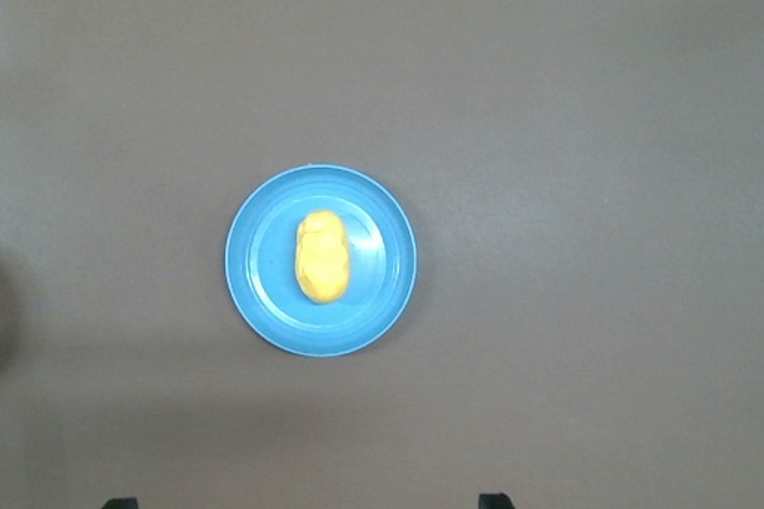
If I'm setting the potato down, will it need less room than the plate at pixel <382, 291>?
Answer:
Yes
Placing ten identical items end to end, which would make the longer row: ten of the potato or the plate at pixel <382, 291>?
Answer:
The plate
